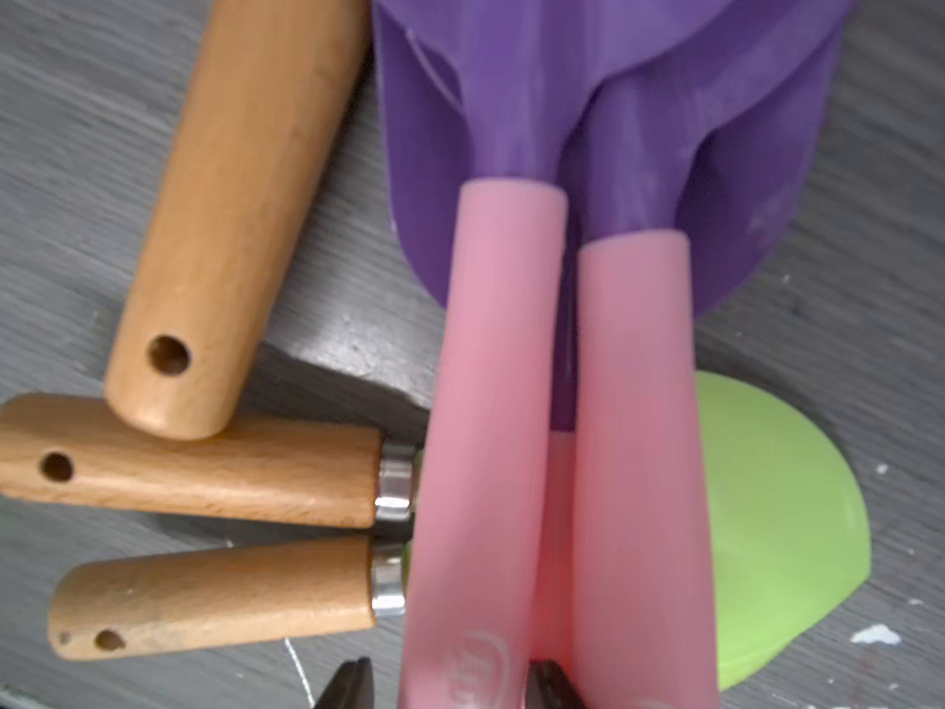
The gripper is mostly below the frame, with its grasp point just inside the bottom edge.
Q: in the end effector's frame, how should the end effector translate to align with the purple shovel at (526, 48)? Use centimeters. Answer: Right by 0.9 centimeters, then up by 10.1 centimeters
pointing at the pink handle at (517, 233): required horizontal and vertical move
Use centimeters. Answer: Right by 0.8 centimeters, then up by 7.9 centimeters
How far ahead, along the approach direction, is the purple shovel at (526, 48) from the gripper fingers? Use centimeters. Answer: Approximately 1.9 centimeters
